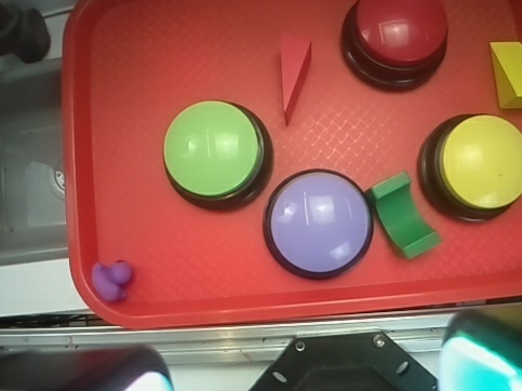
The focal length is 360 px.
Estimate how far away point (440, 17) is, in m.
0.259
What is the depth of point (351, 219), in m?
0.254
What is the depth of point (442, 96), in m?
0.293
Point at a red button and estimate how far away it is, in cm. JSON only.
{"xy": [400, 16], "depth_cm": 25.8}
